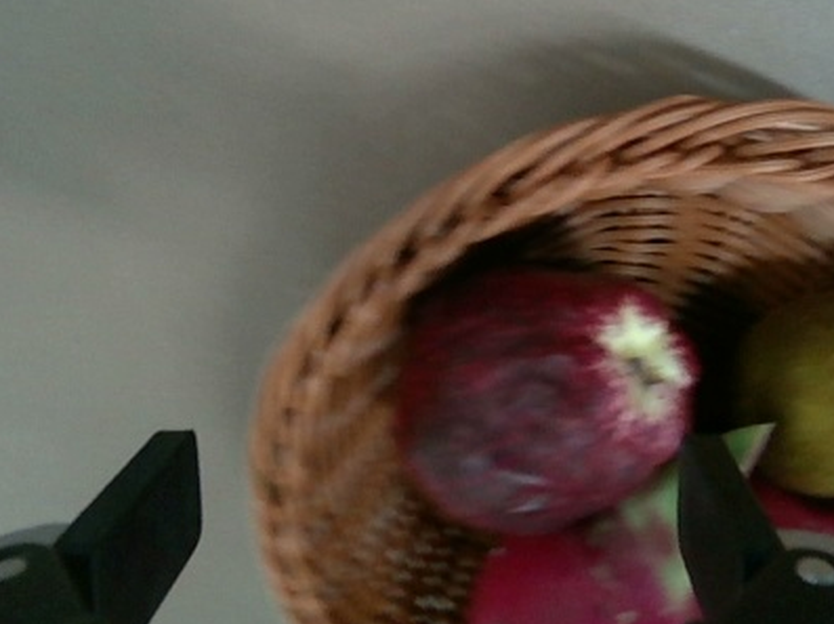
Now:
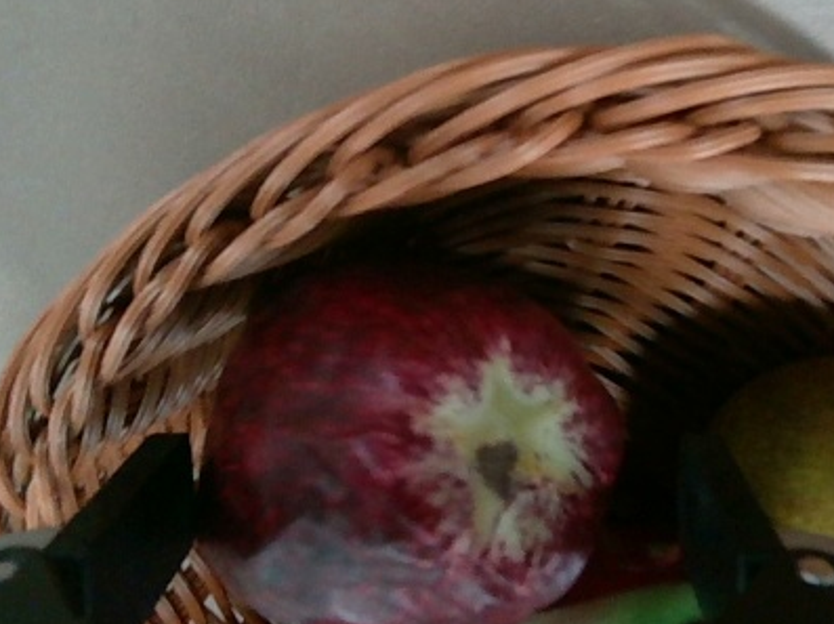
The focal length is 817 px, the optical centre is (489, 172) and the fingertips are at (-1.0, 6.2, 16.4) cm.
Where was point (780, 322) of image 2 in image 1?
[776, 279]
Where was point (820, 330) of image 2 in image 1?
[806, 280]
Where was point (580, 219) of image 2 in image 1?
[618, 226]
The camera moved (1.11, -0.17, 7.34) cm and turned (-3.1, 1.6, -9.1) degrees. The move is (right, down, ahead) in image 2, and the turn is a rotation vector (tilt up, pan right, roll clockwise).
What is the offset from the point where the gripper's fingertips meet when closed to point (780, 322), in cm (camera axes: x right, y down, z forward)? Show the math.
In image 1: (776, 279)
Lens distortion: small
With the camera's turn undone = (776, 279) rotated by (3.1, -1.6, 9.1) degrees = (732, 275)
Disparity in x = 732 − 780 = -48 px
Pixels from centre = 732 − 489 = 243 px
Depth = (focal length × move right − pixels from centre × move ahead) / disparity = (817 × 1.11 − 243 × 7.34) / (-48) = (906.87 − 1783.62) / (-48) = -876.75 / (-48) = 18.3 cm
Right of the camera = (x − centre x) × depth / focal length = (780 − 489) × 18.3 / 817 = 6.5 cm
Down from the camera = (y − centre y) × depth / focal length = (322 − 172) × 18.3 / 817 = 3.4 cm
From the fingertips = (right, down, depth) − fingertips = (6.5, 3.4, 18.3) − (-1.0, 6.2, 16.4) = (7.5, -2.8, 1.9) cm
Is that point where the fingertips would close? no
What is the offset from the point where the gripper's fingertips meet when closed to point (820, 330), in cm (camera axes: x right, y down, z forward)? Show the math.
In image 1: (806, 280)
Lens distortion: small
With the camera's turn undone = (806, 280) rotated by (3.1, -1.6, 9.1) degrees = (761, 281)
Disparity in x = 761 − 820 = -59 px
Pixels from centre = 761 − 489 = 272 px
Depth = (focal length × move right − pixels from centre × move ahead) / disparity = (817 × 1.11 − 272 × 7.34) / (-59) = (906.87 − 1996.48) / (-59) = -1089.61 / (-59) = 18.5 cm
Right of the camera = (x − centre x) × depth / focal length = (820 − 489) × 18.5 / 817 = 7.5 cm
Down from the camera = (y − centre y) × depth / focal length = (330 − 172) × 18.5 / 817 = 3.6 cm
From the fingertips = (right, down, depth) − fingertips = (7.5, 3.6, 18.5) − (-1.0, 6.2, 16.4) = (8.5, -2.6, 2.1) cm
Is that point where the fingertips would close? no
